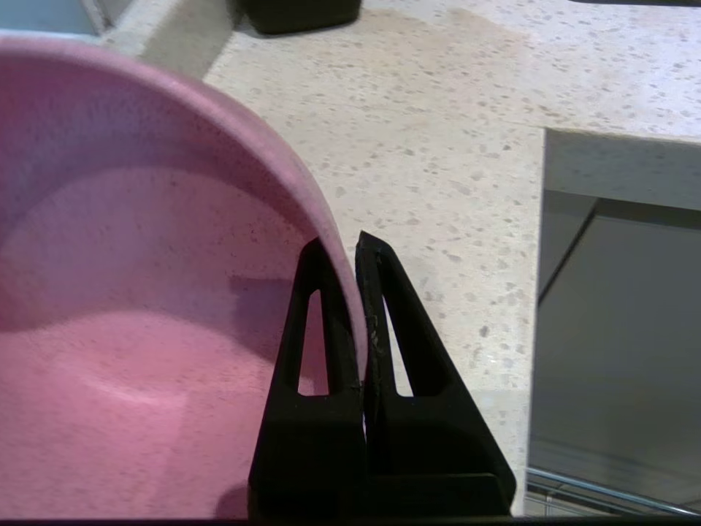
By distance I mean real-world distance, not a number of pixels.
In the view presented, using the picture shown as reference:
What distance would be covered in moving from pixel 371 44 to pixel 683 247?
0.644ft

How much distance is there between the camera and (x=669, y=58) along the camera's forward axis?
0.23 metres

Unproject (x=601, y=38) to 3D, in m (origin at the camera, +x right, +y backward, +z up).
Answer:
(0.122, -0.243, 0.110)

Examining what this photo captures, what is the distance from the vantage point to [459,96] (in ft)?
0.74

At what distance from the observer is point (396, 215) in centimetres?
19.1

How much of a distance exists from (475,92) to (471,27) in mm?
52

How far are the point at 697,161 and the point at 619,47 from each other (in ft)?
0.22

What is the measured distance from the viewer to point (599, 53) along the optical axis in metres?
0.24

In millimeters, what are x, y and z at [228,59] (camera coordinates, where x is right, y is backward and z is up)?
(-68, -258, 113)

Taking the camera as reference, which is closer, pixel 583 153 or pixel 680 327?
pixel 583 153

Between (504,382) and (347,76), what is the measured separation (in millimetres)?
168

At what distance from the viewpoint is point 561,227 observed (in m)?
0.28

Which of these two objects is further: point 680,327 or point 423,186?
point 680,327

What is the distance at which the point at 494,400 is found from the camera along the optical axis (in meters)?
0.15

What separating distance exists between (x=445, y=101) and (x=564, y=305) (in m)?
0.18

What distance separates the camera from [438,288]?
17.1 cm

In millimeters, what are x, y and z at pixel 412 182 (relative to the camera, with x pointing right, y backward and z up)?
(25, -200, 34)

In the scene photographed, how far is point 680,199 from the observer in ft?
0.76

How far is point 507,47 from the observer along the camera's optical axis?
0.24m

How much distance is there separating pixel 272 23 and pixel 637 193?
20.6 centimetres

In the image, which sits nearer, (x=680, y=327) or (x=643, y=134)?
(x=643, y=134)
